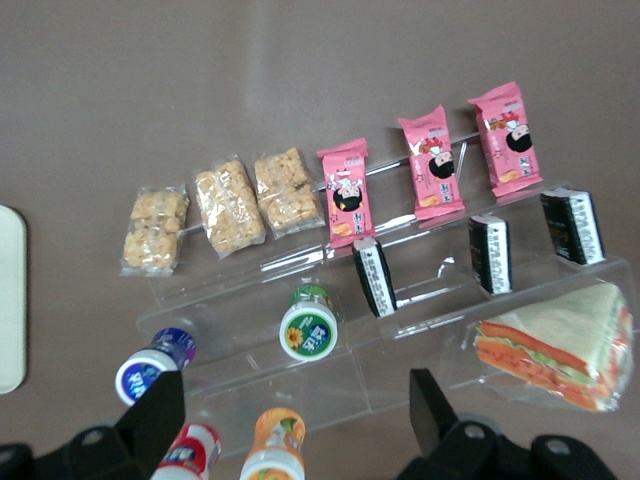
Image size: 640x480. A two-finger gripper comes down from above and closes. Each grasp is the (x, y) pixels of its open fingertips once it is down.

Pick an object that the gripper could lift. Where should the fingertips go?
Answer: [[349, 281], [396, 265]]

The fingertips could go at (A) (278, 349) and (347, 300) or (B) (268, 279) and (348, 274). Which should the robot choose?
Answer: A

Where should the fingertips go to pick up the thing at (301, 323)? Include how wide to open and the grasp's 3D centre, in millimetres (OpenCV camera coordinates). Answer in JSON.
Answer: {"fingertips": [[273, 320], [346, 327]], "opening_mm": 74, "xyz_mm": [-14, 85, 393]}

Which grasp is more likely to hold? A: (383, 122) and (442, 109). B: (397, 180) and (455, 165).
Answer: B

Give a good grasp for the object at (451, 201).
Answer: [[399, 182], [453, 155]]

